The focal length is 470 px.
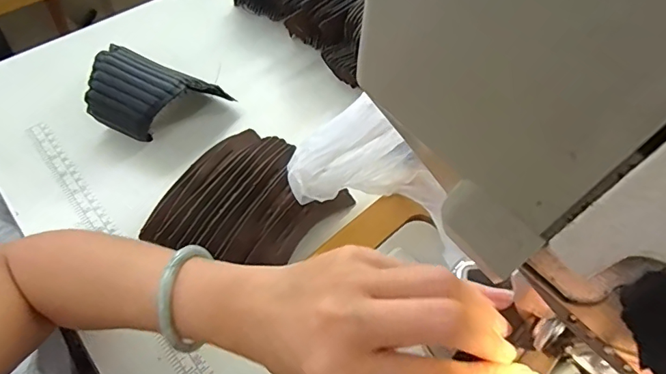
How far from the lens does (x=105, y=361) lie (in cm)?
36.0

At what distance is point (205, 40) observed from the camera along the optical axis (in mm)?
548

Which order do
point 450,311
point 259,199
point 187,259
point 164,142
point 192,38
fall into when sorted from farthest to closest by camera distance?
point 192,38, point 164,142, point 259,199, point 187,259, point 450,311

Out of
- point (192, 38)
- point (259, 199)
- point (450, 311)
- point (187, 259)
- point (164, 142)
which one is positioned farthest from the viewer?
point (192, 38)

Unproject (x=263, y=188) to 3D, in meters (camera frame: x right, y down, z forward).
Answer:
(-0.064, 0.001, 0.421)

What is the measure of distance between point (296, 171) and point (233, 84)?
188mm

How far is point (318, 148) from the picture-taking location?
1.249 ft

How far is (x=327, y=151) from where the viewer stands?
378 mm

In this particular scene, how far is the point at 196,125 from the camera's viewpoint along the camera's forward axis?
48.7cm

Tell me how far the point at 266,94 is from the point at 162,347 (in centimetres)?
28.9

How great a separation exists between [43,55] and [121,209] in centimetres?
24.5

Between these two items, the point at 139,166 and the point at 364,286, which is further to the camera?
the point at 139,166

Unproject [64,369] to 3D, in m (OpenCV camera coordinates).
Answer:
(-0.266, 0.181, 0.454)

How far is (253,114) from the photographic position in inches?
20.28

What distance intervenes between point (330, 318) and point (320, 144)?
20.8 centimetres

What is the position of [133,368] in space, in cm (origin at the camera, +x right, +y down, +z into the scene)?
(-15.6, 14.1, 36.2)

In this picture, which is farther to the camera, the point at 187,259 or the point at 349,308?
the point at 187,259

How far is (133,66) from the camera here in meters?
0.428

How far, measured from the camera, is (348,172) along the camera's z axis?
0.401m

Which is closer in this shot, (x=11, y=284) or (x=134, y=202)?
(x=11, y=284)

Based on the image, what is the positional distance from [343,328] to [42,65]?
525mm

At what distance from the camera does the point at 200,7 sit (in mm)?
575

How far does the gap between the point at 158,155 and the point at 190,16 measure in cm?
20.6
